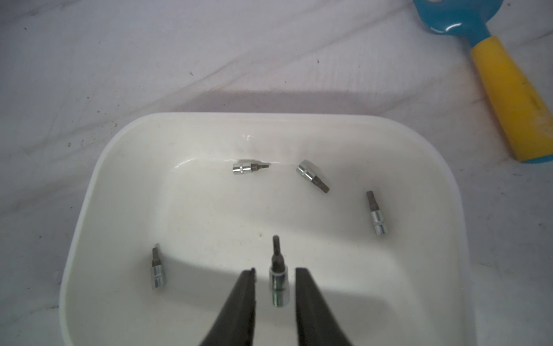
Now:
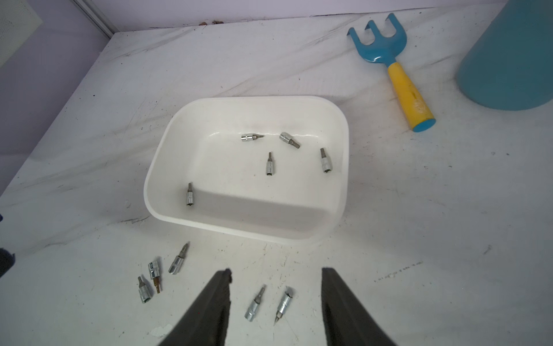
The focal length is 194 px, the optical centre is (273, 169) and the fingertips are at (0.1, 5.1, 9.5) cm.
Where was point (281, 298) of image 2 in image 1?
out of view
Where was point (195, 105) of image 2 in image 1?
[144, 126]
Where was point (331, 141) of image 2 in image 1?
[387, 182]
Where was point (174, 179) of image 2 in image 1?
[128, 241]
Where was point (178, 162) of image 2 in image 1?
[130, 214]
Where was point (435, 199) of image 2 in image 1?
out of view
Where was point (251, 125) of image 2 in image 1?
[247, 148]
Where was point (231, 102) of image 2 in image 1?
[209, 120]
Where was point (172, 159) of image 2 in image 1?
[117, 210]
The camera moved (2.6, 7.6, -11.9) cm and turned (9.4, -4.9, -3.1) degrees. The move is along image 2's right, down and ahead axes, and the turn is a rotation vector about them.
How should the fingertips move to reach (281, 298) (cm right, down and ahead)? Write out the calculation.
Match in image 1: out of view, so can't triangulate
Estimated depth: about 22.5 cm
Right of the camera: about 0.9 cm
Down from the camera: about 14.0 cm
Offset = (right, down, depth) - fingertips = (0.9, 14.0, 22.5) - (0.1, 5.1, 9.5) = (0.8, 8.9, 13.0) cm
Between the fingers? no
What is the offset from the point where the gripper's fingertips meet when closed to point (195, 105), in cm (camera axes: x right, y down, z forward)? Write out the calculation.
Match in image 1: (144, 126)
Lens distortion: small, but non-square pixels can throw off triangulation
Estimated depth: about 28.6 cm
Right of the camera: about -11.5 cm
Down from the camera: about -8.7 cm
Offset = (right, down, depth) - fingertips = (-11.5, -8.7, 28.6) - (0.1, 5.1, 9.5) = (-11.6, -13.8, 19.1) cm
Between the fingers? no
